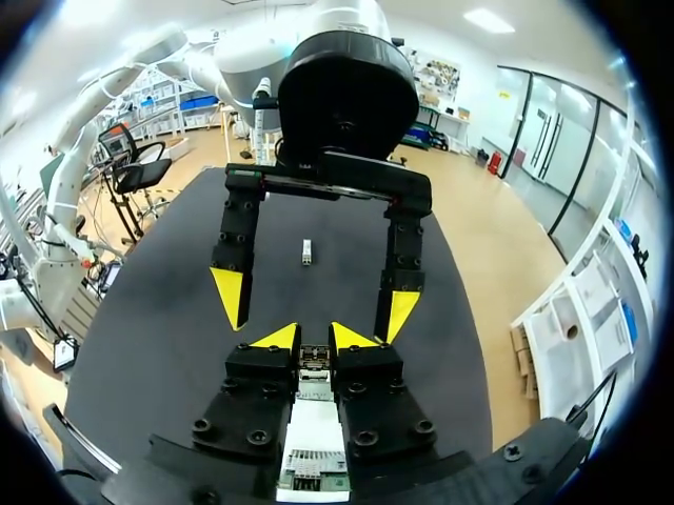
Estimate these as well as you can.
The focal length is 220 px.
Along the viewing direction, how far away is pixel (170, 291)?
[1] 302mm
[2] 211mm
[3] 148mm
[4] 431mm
1
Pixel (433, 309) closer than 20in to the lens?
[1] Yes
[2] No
1
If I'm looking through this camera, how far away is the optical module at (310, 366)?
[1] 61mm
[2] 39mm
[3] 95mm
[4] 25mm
3
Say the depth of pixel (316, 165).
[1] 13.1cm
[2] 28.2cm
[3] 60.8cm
1
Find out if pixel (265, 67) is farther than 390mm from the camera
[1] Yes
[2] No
2
